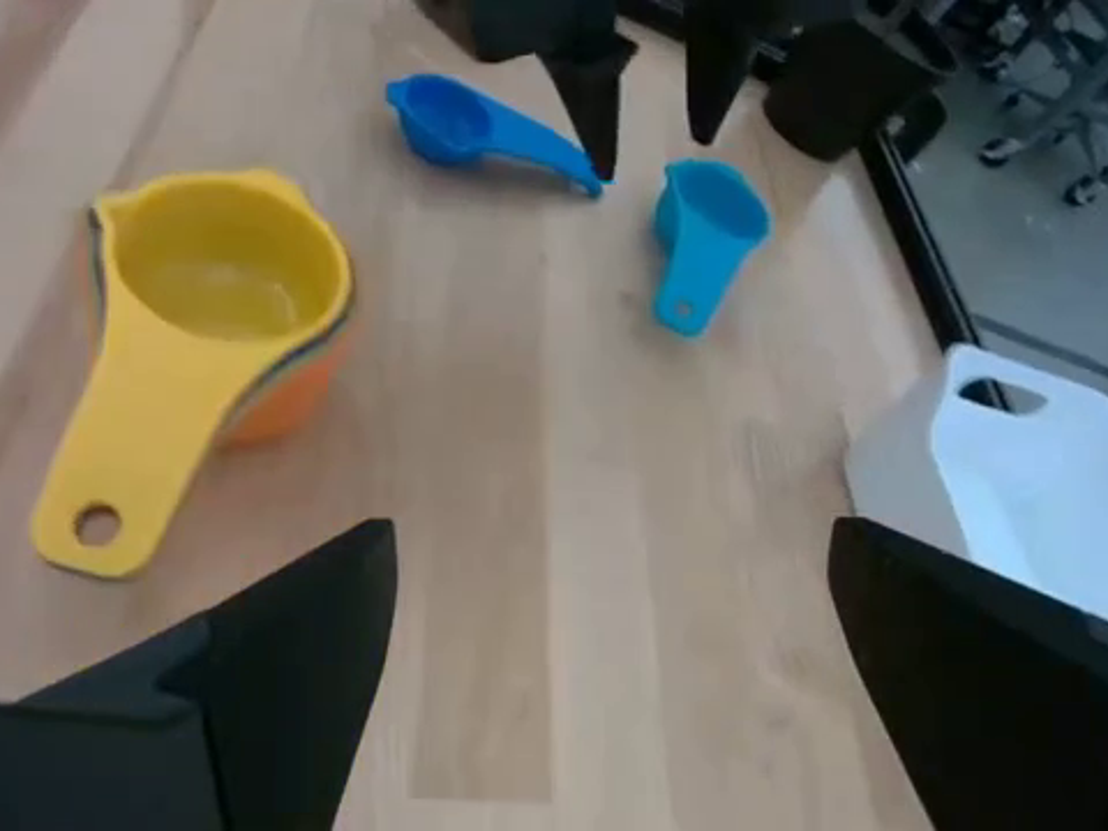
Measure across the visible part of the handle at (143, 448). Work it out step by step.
Actual size ~ 6.8 cm
Edges: (92, 574), (190, 334)
Apparent size = sqrt((190 - 92)**2 + (574 - 334)**2) = 259 px
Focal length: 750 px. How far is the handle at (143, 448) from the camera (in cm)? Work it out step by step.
Depth = focal length * actual size / apparent size = 750 * 6.8 / 259 = 19.7 cm
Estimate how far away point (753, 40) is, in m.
0.295
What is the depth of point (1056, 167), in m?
3.563
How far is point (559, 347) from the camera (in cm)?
35.7
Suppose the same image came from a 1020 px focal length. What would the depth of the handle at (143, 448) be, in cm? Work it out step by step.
Depth = focal length * actual size / apparent size = 1020 * 6.8 / 259 = 26.8 cm
